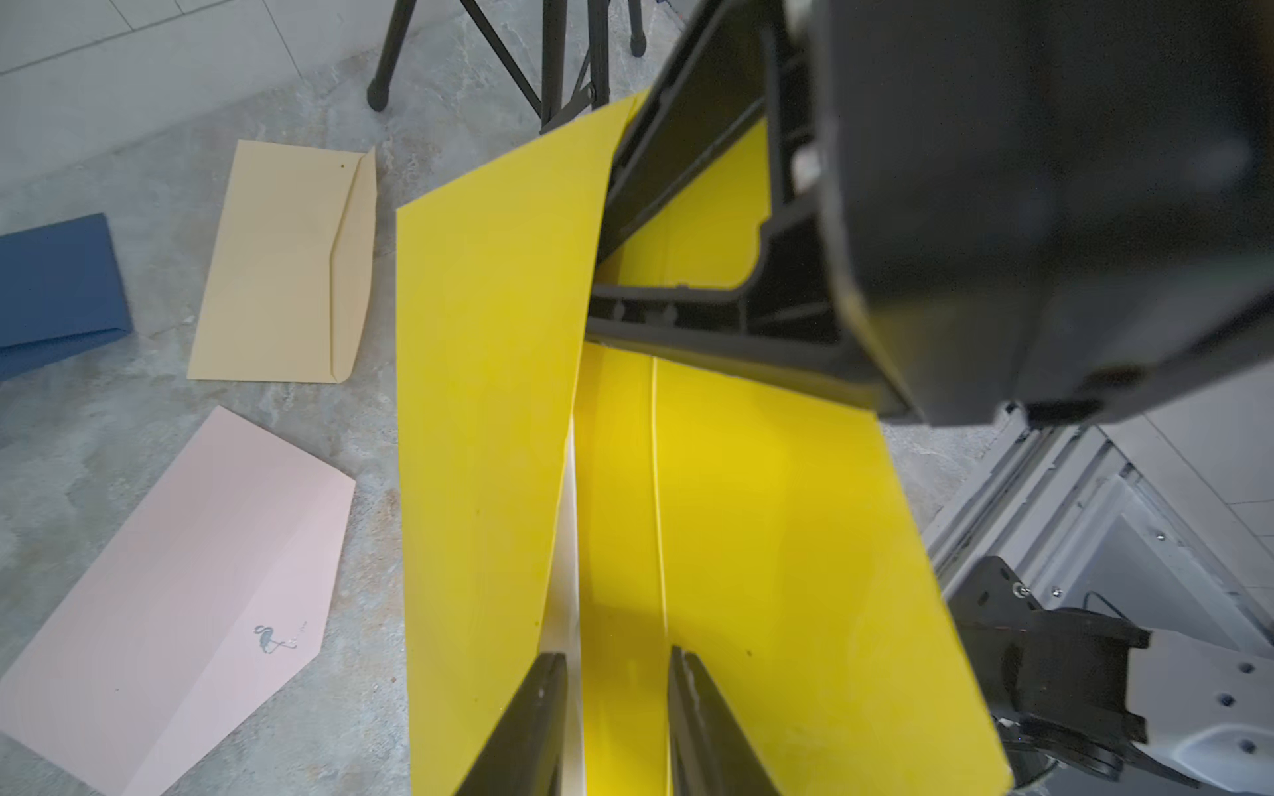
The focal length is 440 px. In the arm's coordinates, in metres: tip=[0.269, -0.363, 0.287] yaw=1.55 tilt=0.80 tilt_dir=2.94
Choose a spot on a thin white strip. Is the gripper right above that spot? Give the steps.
Thin white strip: at (570, 538)
Going straight down, the gripper lands at: (611, 662)
Offset right in the image: about -0.011 m
Offset up in the image: about 0.027 m
Image right, in the arm's axes = (cos(yaw), sin(yaw)) = (cos(1.55), sin(1.55)) = (0.021, 1.000)
Image up, in the arm's axes = (-sin(yaw), cos(yaw)) = (-1.000, 0.021)
Move = offset right * image right + offset up * image up = -0.011 * (0.021, 1.000) + 0.027 * (-1.000, 0.021) = (-0.027, -0.010) m
Target = tip + move = (0.269, -0.363) + (-0.027, -0.010) = (0.242, -0.373) m
Length of the move = sqrt((-0.027)^2 + (-0.010)^2) = 0.029 m
Lined up (within 0.02 m)? 0.029 >= 0.02, so no
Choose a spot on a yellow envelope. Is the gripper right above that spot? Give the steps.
Yellow envelope: at (793, 551)
Going straight down, the gripper lands at: (611, 662)
Offset right in the image: about 0.033 m
Offset up in the image: about 0.023 m
Image right, in the arm's axes = (cos(yaw), sin(yaw)) = (cos(1.55), sin(1.55)) = (0.021, 1.000)
Image up, in the arm's axes = (-sin(yaw), cos(yaw)) = (-1.000, 0.021)
Move = offset right * image right + offset up * image up = 0.033 * (0.021, 1.000) + 0.023 * (-1.000, 0.021) = (-0.022, 0.033) m
Target = tip + move = (0.269, -0.363) + (-0.022, 0.033) = (0.247, -0.330) m
Length of the move = sqrt((-0.022)^2 + 0.033^2) = 0.040 m
Lined up (within 0.02 m)? 0.040 >= 0.02, so no
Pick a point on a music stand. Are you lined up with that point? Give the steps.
Music stand: at (554, 69)
Going straight down, the gripper lands at: (611, 662)
Offset right in the image: about -0.024 m
Offset up in the image: about 0.394 m
Image right, in the arm's axes = (cos(yaw), sin(yaw)) = (cos(1.55), sin(1.55)) = (0.021, 1.000)
Image up, in the arm's axes = (-sin(yaw), cos(yaw)) = (-1.000, 0.021)
Move = offset right * image right + offset up * image up = -0.024 * (0.021, 1.000) + 0.394 * (-1.000, 0.021) = (-0.395, -0.016) m
Target = tip + move = (0.269, -0.363) + (-0.395, -0.016) = (-0.126, -0.379) m
Length of the move = sqrt((-0.395)^2 + (-0.016)^2) = 0.395 m
Lined up (within 0.02 m)? 0.395 >= 0.02, so no
